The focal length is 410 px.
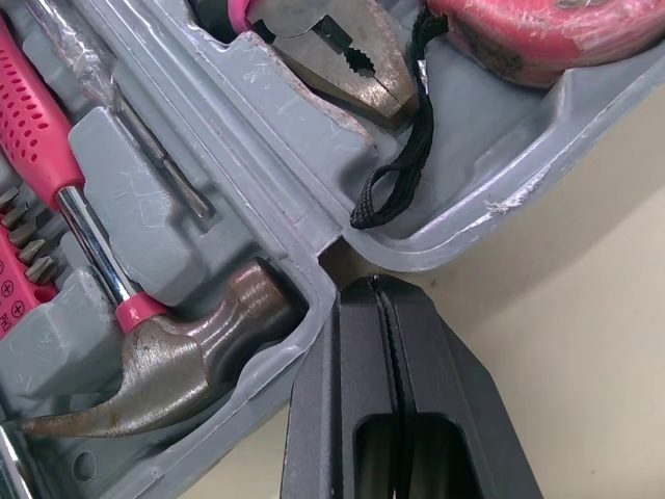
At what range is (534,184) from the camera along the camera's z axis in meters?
0.082

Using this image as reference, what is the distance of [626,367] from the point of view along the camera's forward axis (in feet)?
0.295

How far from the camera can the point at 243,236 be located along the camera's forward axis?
0.104 m

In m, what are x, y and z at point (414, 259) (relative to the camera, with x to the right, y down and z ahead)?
(0.017, 0.002, 0.085)

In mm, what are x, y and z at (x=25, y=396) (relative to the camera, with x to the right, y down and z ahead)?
(-82, 39, 108)

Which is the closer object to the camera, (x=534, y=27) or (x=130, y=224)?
(x=534, y=27)

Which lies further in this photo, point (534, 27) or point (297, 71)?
point (297, 71)

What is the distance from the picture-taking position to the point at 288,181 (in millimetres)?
98

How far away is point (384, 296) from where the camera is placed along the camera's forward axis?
0.282ft

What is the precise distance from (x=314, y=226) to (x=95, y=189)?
6.8 centimetres

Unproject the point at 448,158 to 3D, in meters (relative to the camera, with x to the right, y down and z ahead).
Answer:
(0.029, -0.023, 0.101)

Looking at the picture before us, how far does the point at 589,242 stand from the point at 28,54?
18.7 centimetres

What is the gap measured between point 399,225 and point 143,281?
67mm

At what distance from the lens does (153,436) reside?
0.106 m

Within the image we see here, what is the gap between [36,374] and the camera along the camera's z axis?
0.108 metres

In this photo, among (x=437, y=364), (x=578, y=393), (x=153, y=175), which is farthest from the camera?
(x=153, y=175)

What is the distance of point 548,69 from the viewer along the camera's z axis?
0.291ft

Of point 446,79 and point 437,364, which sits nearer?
point 437,364

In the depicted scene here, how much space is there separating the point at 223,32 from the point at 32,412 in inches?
4.78

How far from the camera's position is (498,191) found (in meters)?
0.084

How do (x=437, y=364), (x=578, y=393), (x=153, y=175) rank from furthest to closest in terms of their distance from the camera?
(x=153, y=175), (x=578, y=393), (x=437, y=364)

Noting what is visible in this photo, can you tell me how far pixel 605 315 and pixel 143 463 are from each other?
11.1 centimetres
